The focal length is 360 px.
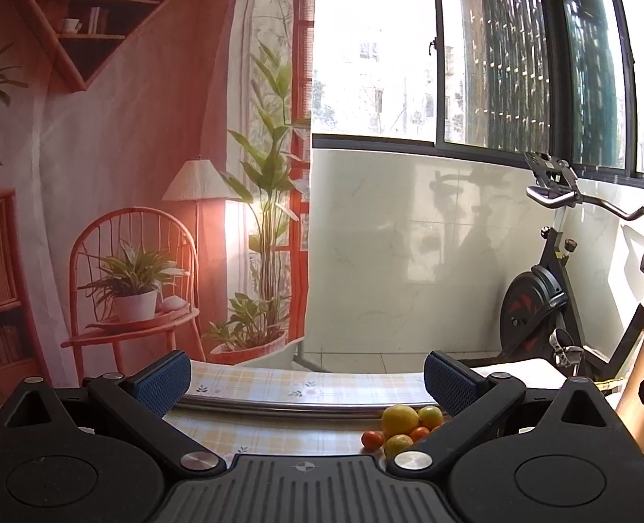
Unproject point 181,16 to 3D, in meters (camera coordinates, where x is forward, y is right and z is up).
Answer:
(0.819, -0.397, 0.713)

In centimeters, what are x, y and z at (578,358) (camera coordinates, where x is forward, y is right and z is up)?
(89.8, 80.6, -29.5)

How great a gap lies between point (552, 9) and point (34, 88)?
2385 millimetres

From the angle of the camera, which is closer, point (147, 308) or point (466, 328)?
point (147, 308)

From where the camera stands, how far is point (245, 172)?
3.728 feet

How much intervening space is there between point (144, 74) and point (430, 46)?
134.7cm

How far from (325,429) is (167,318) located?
0.670 meters

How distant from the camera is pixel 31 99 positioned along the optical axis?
597 millimetres

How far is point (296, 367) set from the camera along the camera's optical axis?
5.045 feet

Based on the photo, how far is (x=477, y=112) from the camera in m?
1.651

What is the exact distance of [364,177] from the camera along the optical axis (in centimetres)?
154.6

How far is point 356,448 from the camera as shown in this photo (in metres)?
0.513

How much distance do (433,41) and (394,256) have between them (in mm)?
1094

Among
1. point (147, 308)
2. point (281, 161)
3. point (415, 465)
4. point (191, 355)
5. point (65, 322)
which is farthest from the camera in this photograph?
point (281, 161)

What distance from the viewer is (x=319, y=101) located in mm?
1588

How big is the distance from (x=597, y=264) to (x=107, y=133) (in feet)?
6.012

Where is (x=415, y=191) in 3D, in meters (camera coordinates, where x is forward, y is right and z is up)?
(1.564, 0.415, 0.313)

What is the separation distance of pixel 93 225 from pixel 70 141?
0.758ft

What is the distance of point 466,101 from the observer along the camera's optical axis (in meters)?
1.636

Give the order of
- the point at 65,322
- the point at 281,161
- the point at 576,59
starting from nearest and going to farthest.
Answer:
the point at 65,322 → the point at 281,161 → the point at 576,59

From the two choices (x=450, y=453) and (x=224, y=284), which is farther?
(x=224, y=284)

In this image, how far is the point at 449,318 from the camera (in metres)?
1.723

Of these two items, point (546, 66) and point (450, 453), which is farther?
point (546, 66)
